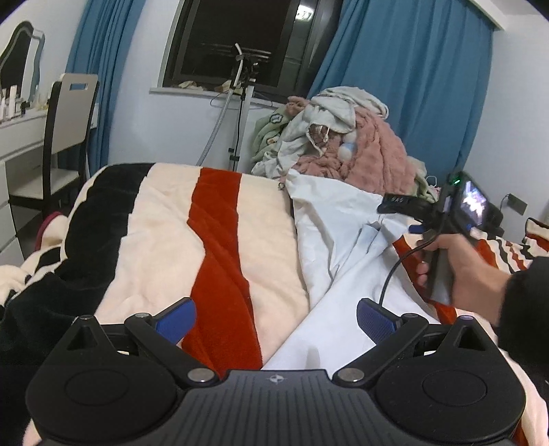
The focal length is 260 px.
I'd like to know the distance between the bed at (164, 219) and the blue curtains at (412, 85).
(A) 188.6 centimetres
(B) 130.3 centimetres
A
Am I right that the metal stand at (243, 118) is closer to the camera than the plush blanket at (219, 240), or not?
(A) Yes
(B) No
B
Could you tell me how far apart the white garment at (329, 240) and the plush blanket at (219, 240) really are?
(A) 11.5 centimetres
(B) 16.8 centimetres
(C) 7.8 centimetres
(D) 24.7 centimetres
B
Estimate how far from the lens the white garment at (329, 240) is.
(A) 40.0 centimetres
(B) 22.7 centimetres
A
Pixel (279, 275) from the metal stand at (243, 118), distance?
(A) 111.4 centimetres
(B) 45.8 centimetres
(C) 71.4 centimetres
A
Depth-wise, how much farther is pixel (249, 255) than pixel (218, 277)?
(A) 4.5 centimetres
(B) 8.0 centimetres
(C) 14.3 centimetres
B
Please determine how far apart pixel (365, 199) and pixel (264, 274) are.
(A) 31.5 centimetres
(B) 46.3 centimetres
A
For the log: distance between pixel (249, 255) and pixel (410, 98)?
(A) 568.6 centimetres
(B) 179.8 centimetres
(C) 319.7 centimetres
B
